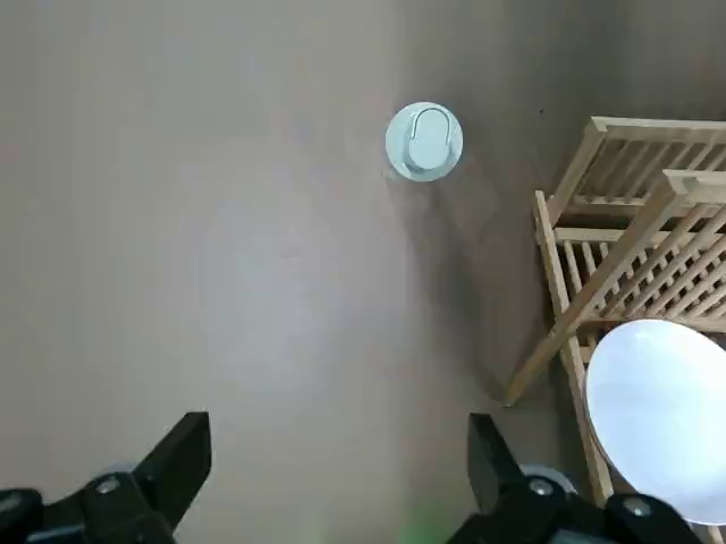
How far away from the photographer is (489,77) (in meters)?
0.53

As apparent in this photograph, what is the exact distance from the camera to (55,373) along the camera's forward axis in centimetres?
60.7

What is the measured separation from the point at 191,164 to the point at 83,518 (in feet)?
1.74

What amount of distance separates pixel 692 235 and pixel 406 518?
536 millimetres

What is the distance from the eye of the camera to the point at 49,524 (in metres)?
0.09

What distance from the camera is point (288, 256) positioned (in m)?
0.58

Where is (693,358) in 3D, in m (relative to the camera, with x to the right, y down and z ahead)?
(0.338, 0.083, 0.448)

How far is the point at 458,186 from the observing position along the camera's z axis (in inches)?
22.10

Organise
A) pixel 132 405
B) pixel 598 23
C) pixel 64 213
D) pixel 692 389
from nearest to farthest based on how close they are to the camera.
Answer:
pixel 692 389 → pixel 598 23 → pixel 64 213 → pixel 132 405

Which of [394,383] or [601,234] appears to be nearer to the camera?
[601,234]

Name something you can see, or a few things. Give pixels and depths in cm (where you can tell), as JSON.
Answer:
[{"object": "clear bottle", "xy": [424, 141]}, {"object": "pale plate", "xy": [658, 418], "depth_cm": 42.8}]

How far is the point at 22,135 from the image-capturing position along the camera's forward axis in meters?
0.54

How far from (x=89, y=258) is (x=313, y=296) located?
0.985 feet

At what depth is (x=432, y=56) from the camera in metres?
0.53

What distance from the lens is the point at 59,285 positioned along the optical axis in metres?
0.58

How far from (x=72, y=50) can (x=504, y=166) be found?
0.55 meters

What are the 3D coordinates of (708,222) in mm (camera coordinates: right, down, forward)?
(281, -46, 356)

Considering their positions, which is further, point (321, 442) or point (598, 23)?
point (321, 442)
